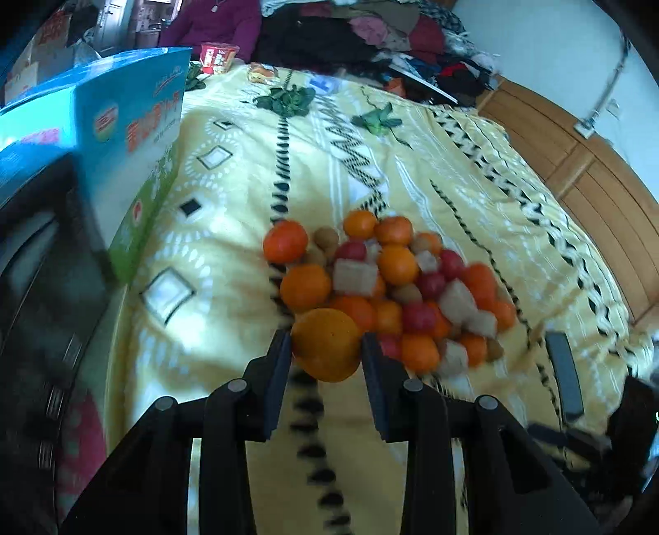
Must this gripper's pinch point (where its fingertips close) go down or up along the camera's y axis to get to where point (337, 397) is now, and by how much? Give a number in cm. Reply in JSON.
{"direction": "down", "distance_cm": 4.6}

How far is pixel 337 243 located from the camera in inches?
9.73

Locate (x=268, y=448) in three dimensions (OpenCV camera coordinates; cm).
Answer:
(-3.6, 10.4, 12.1)

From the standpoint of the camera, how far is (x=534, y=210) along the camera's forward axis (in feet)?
1.643

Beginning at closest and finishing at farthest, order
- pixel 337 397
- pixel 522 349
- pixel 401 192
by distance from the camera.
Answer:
1. pixel 337 397
2. pixel 522 349
3. pixel 401 192

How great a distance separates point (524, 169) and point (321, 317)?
1.029 metres

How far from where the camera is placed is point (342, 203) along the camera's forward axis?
0.300 m

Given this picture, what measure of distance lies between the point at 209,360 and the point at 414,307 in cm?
15.5

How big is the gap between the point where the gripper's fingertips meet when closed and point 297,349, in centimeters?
2.6

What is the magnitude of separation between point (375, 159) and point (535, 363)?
433mm

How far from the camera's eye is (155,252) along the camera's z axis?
0.562 feet

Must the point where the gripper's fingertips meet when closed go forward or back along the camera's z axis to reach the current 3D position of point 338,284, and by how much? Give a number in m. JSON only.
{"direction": "forward", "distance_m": 0.059}

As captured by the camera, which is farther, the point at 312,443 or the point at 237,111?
the point at 237,111

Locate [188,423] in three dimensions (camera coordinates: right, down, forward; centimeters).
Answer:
(-4.5, 4.8, 6.2)

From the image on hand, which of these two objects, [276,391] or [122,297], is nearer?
[276,391]

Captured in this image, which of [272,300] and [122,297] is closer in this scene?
[122,297]

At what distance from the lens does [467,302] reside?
0.645 ft

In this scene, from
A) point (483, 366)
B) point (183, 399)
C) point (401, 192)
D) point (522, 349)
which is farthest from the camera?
point (401, 192)

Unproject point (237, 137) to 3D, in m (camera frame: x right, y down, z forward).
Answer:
(-0.127, -0.189, 0.297)

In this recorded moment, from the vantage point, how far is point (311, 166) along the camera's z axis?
1.056ft

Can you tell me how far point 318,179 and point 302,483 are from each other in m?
0.319

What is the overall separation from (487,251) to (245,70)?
2.964ft

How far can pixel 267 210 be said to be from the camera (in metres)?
0.243

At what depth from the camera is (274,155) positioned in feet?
1.002

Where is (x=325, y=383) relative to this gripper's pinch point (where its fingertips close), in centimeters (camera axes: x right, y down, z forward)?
(-0.2, 3.6, 2.2)

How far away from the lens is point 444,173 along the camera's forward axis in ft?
1.748
